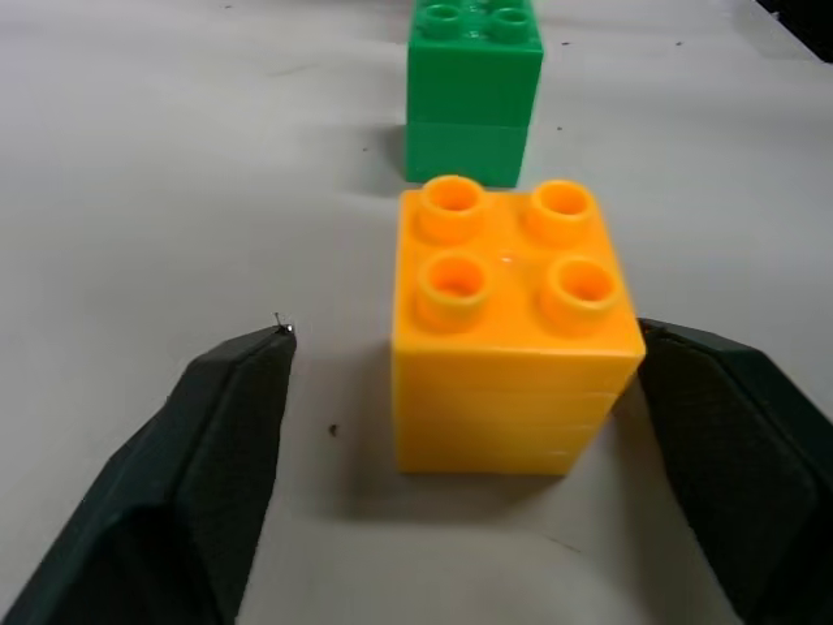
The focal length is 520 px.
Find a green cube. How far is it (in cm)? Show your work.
Position in the image: (473, 90)
Edge pixels: (406, 89), (535, 94)
Size in pixels = sqrt((535 - 406)^2 + (94 - 89)^2) = 129 px
True size: about 3.1 cm
Distance = focal length * true size / size in pixels = 520 * 3.1 / 129 = 12.5 cm
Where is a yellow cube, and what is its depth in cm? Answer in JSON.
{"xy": [514, 327], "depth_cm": 6.7}
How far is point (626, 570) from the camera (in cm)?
8.0
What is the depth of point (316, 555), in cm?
8.0
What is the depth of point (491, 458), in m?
0.083
